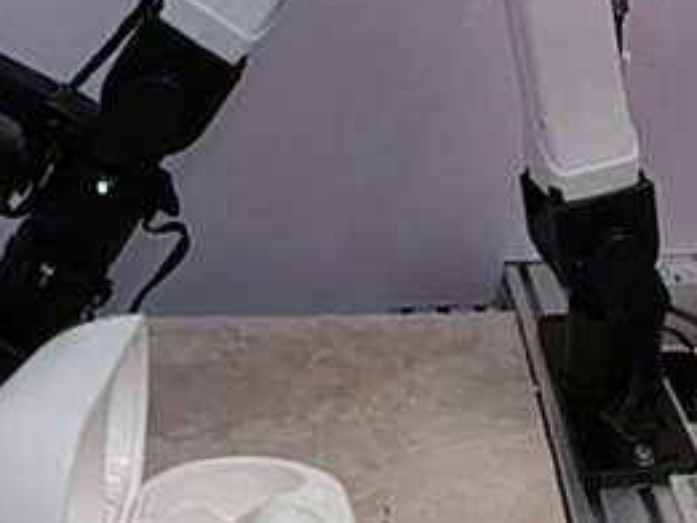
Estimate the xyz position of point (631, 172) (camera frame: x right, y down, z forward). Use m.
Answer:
(0.158, -0.047, 0.509)

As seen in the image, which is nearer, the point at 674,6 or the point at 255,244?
the point at 674,6

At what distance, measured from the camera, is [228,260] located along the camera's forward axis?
31.66 inches

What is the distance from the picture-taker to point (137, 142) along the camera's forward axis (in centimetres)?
46.2

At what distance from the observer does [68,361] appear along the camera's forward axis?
0.306 ft

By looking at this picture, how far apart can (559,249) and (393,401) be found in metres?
0.155

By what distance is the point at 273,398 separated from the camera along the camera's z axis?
619mm

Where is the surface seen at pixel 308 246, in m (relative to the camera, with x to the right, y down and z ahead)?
(-0.034, -0.012, 0.798)

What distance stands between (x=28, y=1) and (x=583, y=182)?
478mm

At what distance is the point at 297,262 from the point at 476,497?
34.1 cm

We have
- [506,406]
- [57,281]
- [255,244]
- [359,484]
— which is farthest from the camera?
[255,244]

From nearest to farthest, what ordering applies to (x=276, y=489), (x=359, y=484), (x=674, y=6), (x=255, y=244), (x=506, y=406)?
(x=276, y=489), (x=359, y=484), (x=506, y=406), (x=674, y=6), (x=255, y=244)

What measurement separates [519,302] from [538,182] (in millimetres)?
227

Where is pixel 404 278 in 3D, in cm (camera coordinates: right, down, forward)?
(4.8, 1.5, 80.6)

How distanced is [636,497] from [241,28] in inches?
12.86

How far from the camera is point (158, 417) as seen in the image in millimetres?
599

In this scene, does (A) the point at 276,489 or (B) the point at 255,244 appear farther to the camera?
(B) the point at 255,244

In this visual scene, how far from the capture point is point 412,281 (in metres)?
0.807

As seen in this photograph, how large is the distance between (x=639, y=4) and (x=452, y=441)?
15.16 inches

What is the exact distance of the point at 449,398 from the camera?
2.003 feet

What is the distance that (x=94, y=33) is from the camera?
0.740 metres

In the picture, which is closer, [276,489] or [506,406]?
[276,489]

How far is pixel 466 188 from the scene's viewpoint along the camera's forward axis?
775 millimetres
